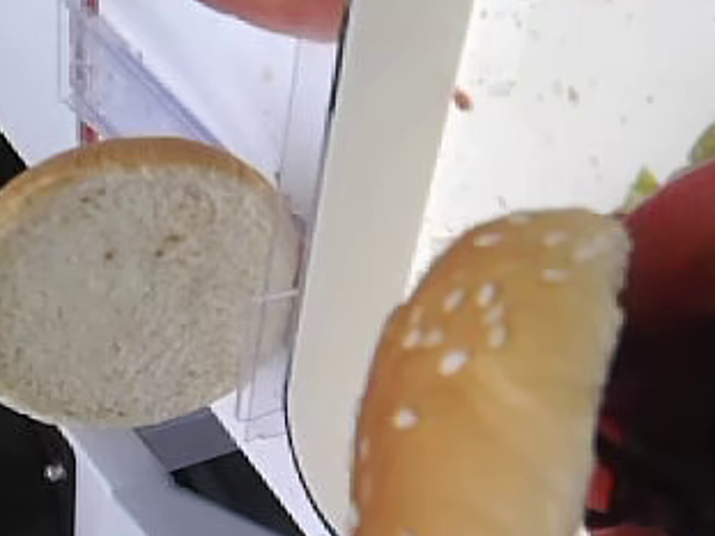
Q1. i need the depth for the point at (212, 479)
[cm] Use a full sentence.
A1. The camera sees the point at (212, 479) at a depth of 45 cm.

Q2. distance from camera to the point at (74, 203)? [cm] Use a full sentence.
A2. The camera is separated from the point at (74, 203) by 26 cm.

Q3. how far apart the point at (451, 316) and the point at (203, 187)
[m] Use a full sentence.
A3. The real-world distance between the point at (451, 316) and the point at (203, 187) is approximately 0.19 m.

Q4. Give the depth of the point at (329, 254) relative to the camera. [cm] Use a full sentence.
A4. In this image, the depth of the point at (329, 254) is roughly 26 cm.

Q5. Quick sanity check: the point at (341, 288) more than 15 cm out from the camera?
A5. yes

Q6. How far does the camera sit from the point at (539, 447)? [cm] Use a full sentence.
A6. From the viewpoint of this photo, the point at (539, 447) is 8 cm away.

